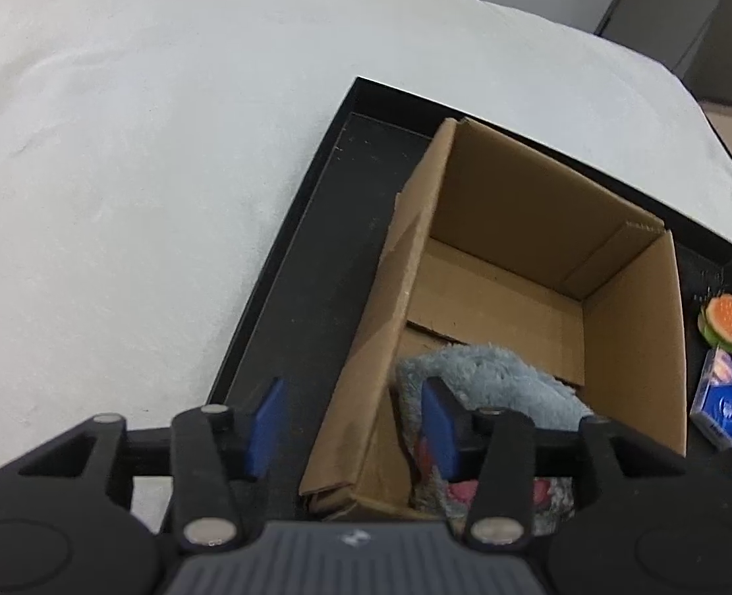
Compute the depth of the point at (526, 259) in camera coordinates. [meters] about 0.30m
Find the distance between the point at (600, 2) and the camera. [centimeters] about 135cm
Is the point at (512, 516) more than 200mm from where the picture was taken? no
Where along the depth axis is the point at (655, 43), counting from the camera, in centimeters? about 116cm
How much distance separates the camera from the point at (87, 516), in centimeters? about 6cm
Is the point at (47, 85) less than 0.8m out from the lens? yes
